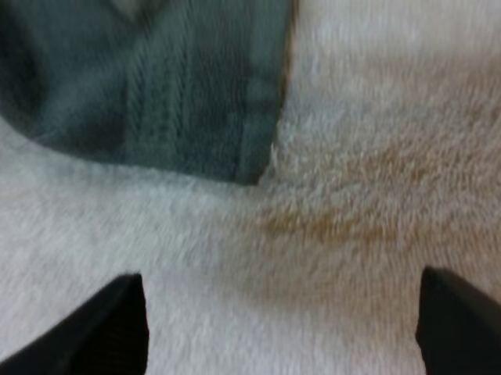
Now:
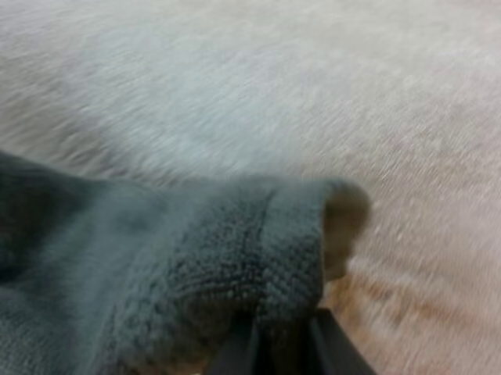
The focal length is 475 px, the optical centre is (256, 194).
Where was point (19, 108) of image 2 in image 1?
out of view
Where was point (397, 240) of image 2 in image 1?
[320, 42]
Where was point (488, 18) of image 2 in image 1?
out of view
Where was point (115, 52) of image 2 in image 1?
out of view
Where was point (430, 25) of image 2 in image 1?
out of view
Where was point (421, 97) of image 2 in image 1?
out of view
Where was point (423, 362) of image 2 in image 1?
[408, 221]
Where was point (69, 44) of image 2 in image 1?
out of view
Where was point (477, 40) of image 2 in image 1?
out of view
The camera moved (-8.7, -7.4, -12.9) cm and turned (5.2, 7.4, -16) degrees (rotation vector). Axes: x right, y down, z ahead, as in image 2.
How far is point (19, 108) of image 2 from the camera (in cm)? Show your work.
Match in image 1: out of view, so can't triangulate
Depth by eye: about 37.3 cm
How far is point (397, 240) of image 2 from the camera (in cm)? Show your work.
Match in image 1: (320, 42)
Lens distortion: small
Without the rotation = (320, 42) rotated by (-5.2, -7.4, 16) degrees = (290, 104)
Parallax in y = 104 - 240 = -136 px
Pixels from centre = 104 - 194 = -90 px
Depth = (focal length * move down - pixels from centre * move ahead) / parallax = (475 * (-7.4) - (-90) * (-12.9)) / (-136) = (-3515 - 1161) / (-136) = -4676 / (-136) = 34.4 cm
